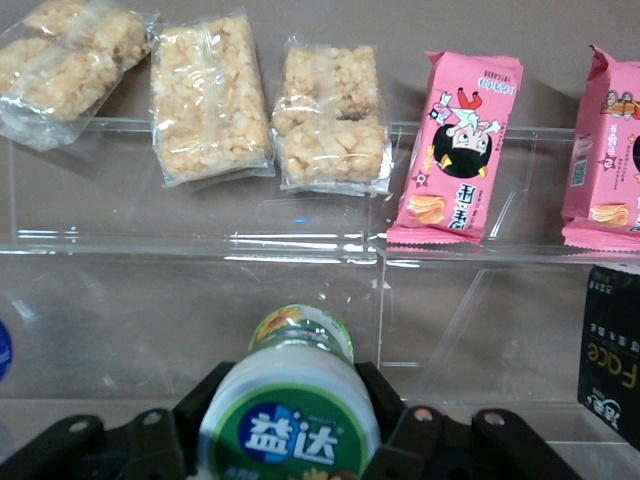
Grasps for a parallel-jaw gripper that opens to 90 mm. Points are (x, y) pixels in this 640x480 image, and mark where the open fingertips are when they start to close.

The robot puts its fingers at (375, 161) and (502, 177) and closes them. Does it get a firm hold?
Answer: Yes

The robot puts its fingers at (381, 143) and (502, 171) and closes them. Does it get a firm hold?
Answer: Yes

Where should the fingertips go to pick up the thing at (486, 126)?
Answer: [[385, 142], [497, 181]]

